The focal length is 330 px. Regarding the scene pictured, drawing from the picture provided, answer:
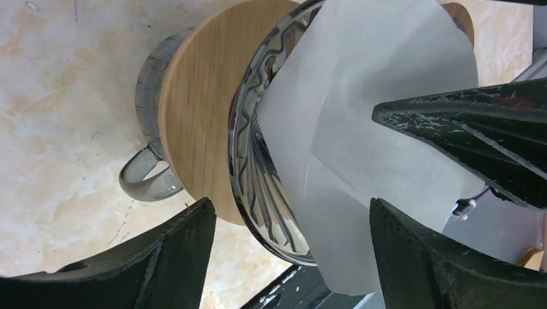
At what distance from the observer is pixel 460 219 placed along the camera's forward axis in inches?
20.36

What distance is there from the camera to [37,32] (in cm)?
20.1

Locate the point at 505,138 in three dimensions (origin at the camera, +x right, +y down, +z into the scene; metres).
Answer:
(0.084, -0.006, 0.112)

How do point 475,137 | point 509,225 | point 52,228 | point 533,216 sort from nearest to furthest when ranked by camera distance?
1. point 475,137
2. point 52,228
3. point 509,225
4. point 533,216

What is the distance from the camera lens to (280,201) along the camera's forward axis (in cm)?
14.3

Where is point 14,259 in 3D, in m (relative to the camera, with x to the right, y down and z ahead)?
(-0.169, 0.069, 0.219)

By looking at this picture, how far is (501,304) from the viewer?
0.054 meters

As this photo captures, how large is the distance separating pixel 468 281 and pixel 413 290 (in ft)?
0.107

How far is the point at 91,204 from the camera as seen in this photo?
0.235m

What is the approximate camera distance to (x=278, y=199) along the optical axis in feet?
0.468

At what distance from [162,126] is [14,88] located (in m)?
0.121

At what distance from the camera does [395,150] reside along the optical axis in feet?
0.477

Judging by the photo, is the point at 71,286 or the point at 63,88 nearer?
the point at 71,286

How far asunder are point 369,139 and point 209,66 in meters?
0.078

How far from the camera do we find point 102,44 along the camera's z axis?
219mm

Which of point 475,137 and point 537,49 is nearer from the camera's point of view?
point 475,137

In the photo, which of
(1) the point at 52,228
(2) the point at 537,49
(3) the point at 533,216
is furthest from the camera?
(3) the point at 533,216

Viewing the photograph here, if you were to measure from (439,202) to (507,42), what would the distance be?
47.6 cm

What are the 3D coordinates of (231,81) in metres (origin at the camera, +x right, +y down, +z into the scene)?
(-0.020, -0.034, 0.155)

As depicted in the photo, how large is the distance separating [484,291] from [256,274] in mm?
288

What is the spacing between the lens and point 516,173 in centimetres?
12.6

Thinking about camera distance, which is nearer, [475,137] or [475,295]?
[475,295]

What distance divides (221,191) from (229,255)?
158 millimetres
